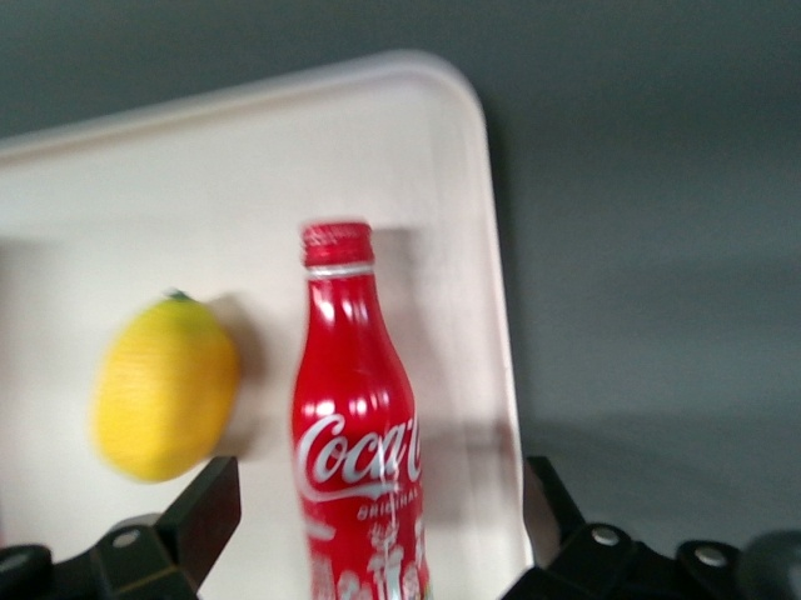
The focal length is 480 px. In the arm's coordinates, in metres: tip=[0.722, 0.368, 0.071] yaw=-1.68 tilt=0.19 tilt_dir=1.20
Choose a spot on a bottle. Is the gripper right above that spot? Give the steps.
Bottle: at (354, 418)
Where the gripper would land: (394, 435)
Gap right in the picture: about -0.013 m
Gap up in the picture: about 0.009 m
Picture right, in the arm's axes = (cos(yaw), sin(yaw)) = (cos(-1.68), sin(-1.68)) = (-0.109, -0.994)
Picture up, in the arm's axes = (-sin(yaw), cos(yaw)) = (0.994, -0.109)
Move = gap right * picture right + gap up * picture up = -0.013 * (-0.109, -0.994) + 0.009 * (0.994, -0.109) = (0.010, 0.012) m
Target = tip + move = (0.722, 0.368) + (0.010, 0.012) = (0.732, 0.380) m
Length of the move = sqrt(0.010^2 + 0.012^2) = 0.016 m
Lined up (within 0.02 m)? 0.016 < 0.02, so yes
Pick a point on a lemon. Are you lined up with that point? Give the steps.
Lemon: at (168, 381)
Where the gripper would land: (394, 435)
Gap right in the picture: about -0.100 m
Gap up in the picture: about 0.017 m
Picture right, in the arm's axes = (cos(yaw), sin(yaw)) = (cos(-1.68), sin(-1.68)) = (-0.109, -0.994)
Picture up, in the arm's axes = (-sin(yaw), cos(yaw)) = (0.994, -0.109)
Move = gap right * picture right + gap up * picture up = -0.100 * (-0.109, -0.994) + 0.017 * (0.994, -0.109) = (0.028, 0.098) m
Target = tip + move = (0.722, 0.368) + (0.028, 0.098) = (0.750, 0.466) m
Length of the move = sqrt(0.028^2 + 0.098^2) = 0.102 m
Lined up (within 0.02 m)? 0.102 >= 0.02, so no
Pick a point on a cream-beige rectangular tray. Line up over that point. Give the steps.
Cream-beige rectangular tray: at (190, 194)
Where the gripper would land: (394, 435)
Gap right in the picture: about -0.124 m
Gap up in the picture: about 0.105 m
Picture right, in the arm's axes = (cos(yaw), sin(yaw)) = (cos(-1.68), sin(-1.68)) = (-0.109, -0.994)
Picture up, in the arm's axes = (-sin(yaw), cos(yaw)) = (0.994, -0.109)
Move = gap right * picture right + gap up * picture up = -0.124 * (-0.109, -0.994) + 0.105 * (0.994, -0.109) = (0.118, 0.112) m
Target = tip + move = (0.722, 0.368) + (0.118, 0.112) = (0.840, 0.480) m
Length of the move = sqrt(0.118^2 + 0.112^2) = 0.163 m
Already lined up (within 0.02 m)? 0.163 >= 0.02, so no
